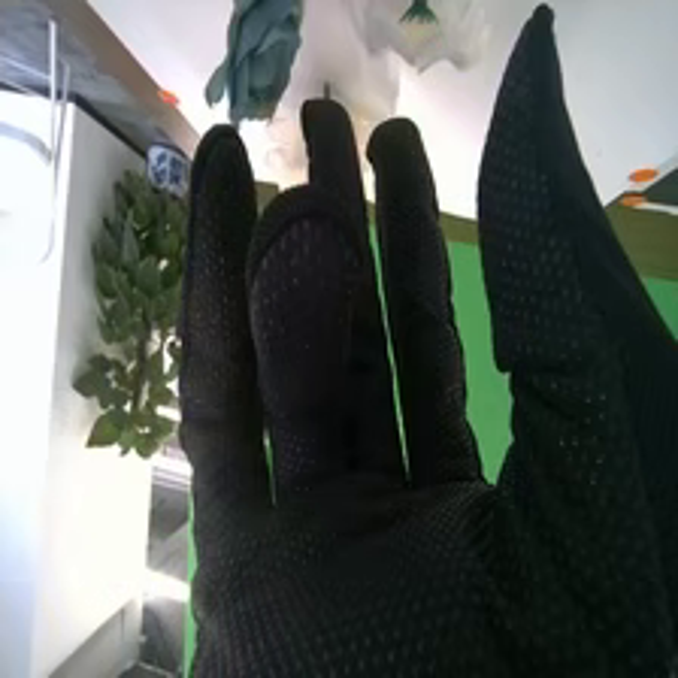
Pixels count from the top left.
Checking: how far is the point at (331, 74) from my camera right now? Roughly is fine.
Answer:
17 centimeters
